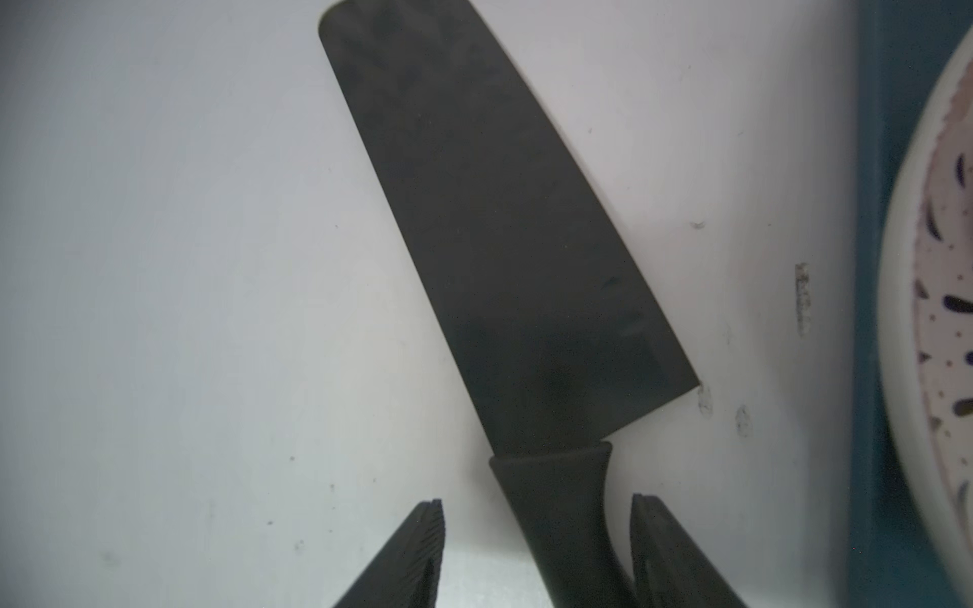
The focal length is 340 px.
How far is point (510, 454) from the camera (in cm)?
11.1
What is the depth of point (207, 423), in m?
0.133
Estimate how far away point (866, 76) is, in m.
0.112
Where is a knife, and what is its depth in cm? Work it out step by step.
Position in the image: (500, 237)
Edges: (439, 323), (626, 248)
Size in the image = sqrt((626 - 439)^2 + (323 - 248)^2) = 201 px
Actual size: about 7.0 cm
Distance from the camera = focal length * actual size / size in the image = 340 * 7.0 / 201 = 11.8 cm
